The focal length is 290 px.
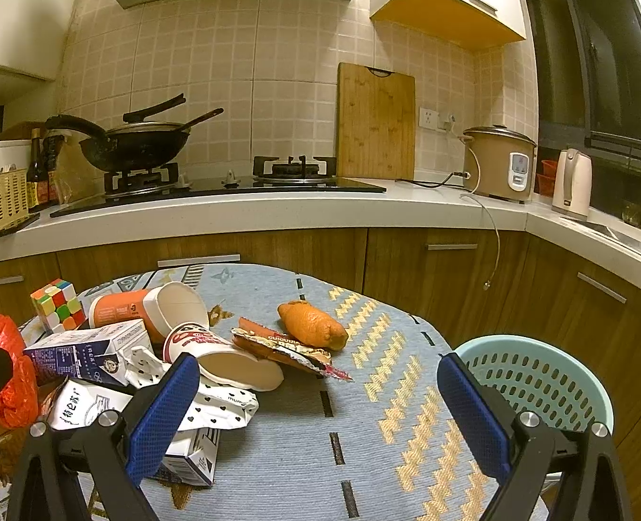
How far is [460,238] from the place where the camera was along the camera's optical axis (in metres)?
0.583

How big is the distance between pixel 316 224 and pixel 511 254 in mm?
528

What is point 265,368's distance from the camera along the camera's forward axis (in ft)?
0.633

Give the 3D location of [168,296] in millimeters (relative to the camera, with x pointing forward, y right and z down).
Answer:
(231, -132, 30)

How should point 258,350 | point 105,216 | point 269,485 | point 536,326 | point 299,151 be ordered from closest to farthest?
point 269,485
point 258,350
point 105,216
point 536,326
point 299,151

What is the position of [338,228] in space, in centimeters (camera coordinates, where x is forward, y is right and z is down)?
(50.9, 3.1, -5.5)

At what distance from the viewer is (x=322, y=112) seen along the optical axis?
0.967m

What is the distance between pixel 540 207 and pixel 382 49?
83.7 cm

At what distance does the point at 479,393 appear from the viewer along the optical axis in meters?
0.075

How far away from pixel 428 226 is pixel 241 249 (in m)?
0.349

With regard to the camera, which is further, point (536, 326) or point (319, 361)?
point (536, 326)

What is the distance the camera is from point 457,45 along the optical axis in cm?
96.3

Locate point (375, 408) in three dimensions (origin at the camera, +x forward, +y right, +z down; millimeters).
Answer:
(200, 42, 111)

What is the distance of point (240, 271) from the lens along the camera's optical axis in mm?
426

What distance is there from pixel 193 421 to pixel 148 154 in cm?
65.3

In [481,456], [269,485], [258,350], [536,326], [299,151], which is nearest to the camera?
[481,456]

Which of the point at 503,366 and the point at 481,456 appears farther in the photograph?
the point at 503,366

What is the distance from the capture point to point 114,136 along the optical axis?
1.562 feet

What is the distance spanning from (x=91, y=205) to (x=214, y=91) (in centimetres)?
62.1

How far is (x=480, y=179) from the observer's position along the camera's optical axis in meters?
0.827

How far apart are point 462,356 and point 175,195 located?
54.5 centimetres

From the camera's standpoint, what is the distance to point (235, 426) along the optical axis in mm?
145

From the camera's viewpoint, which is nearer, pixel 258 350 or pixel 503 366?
pixel 258 350
